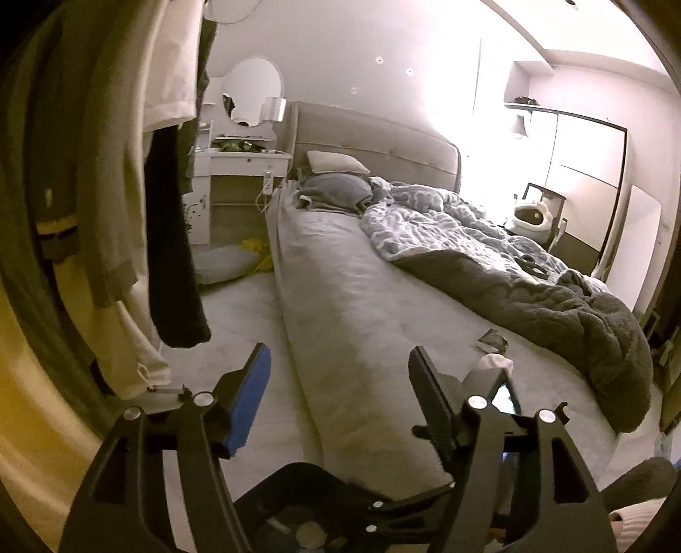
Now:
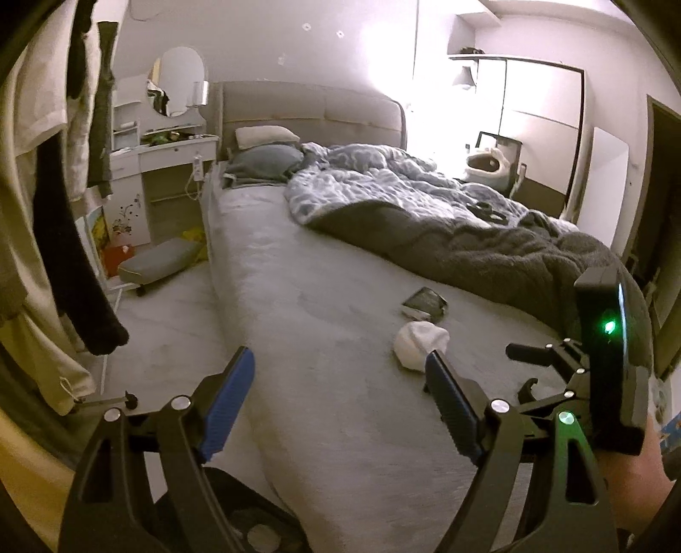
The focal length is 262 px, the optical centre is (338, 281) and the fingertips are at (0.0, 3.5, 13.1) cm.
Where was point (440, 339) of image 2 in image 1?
[509, 367]
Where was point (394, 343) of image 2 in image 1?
[476, 367]
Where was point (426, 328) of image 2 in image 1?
[501, 359]
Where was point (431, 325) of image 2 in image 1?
[502, 357]
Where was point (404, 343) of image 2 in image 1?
[486, 368]
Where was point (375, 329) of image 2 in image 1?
[459, 357]
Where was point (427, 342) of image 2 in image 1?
[502, 368]
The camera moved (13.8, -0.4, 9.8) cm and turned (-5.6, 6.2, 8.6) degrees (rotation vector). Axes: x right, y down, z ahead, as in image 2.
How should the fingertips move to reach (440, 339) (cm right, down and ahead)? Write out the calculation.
Match in image 1: (509, 367)
Lens distortion: too large to triangulate
Depth ~ 29.3 cm
Right of the camera ~ 12.3 cm
Down from the camera ~ 7.0 cm
Offset = (right, down, depth) - fingertips = (12.3, 7.0, 29.3) - (0.0, 3.5, 13.1) = (12.3, 3.5, 16.2) cm
If I closed now, would that point be between the fingertips? no
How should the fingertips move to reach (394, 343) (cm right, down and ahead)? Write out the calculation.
Match in image 1: (476, 367)
Lens distortion: too large to triangulate
Depth ~ 31.6 cm
Right of the camera ~ 7.0 cm
Down from the camera ~ 7.7 cm
Offset = (right, down, depth) - fingertips = (7.0, 7.7, 31.6) - (0.0, 3.5, 13.1) = (7.0, 4.2, 18.5) cm
If I closed now, would that point be between the fingertips? no
